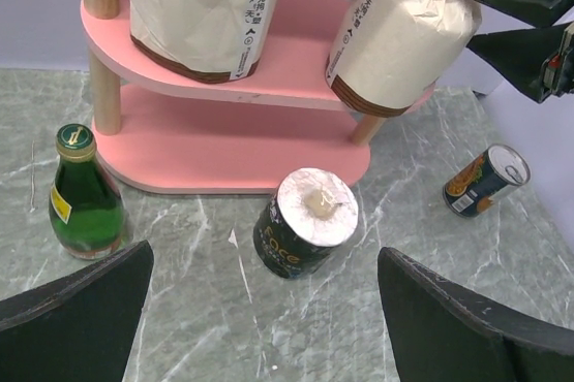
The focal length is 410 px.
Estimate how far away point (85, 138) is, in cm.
30.7
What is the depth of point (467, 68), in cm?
81.1
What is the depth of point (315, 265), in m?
0.49
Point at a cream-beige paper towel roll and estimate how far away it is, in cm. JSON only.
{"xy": [410, 23], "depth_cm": 33.0}
